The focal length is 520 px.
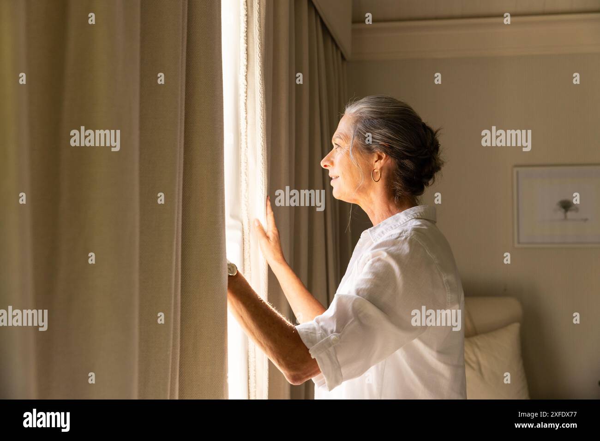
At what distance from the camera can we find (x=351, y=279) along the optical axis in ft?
4.01

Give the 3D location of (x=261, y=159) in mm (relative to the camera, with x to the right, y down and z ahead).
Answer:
(-120, -191, 1647)

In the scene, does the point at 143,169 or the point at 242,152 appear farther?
the point at 242,152

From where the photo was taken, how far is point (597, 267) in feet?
9.72

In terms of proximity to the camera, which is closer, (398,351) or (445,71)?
(398,351)

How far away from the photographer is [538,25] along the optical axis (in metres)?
3.01

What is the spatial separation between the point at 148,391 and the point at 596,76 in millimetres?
3080

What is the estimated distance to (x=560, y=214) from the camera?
298 centimetres

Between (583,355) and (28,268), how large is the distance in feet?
10.0

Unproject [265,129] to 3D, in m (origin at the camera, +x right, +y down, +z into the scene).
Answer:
(-0.11, -0.29, 1.66)

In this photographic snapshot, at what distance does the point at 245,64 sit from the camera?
5.22 feet

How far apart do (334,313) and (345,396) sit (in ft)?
1.05

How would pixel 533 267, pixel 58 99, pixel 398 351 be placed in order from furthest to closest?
1. pixel 533 267
2. pixel 398 351
3. pixel 58 99

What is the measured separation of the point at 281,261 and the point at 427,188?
1716 millimetres

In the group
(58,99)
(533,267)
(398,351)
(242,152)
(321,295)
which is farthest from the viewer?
(533,267)

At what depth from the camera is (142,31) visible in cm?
97

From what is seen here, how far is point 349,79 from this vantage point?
320cm

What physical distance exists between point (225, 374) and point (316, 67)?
1575 mm

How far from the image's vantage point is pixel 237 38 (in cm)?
159

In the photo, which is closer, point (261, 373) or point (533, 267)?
point (261, 373)

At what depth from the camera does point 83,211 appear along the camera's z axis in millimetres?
766

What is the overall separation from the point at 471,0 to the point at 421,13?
0.96 ft
